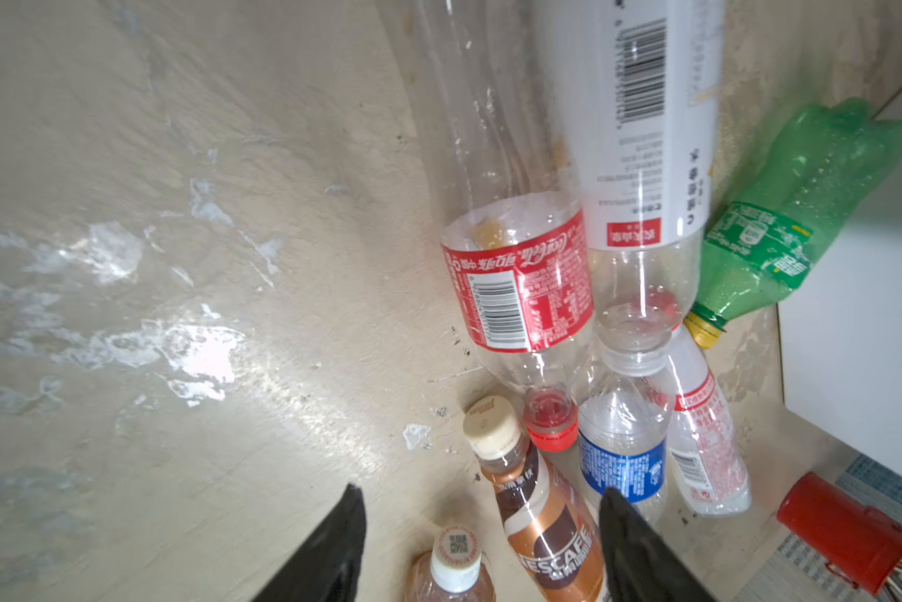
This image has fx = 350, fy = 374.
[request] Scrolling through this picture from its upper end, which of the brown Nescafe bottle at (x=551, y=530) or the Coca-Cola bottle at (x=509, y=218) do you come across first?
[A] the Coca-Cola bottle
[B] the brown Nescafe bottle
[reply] A
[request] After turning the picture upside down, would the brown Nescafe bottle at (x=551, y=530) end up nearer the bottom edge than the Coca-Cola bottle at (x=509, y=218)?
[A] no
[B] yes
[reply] A
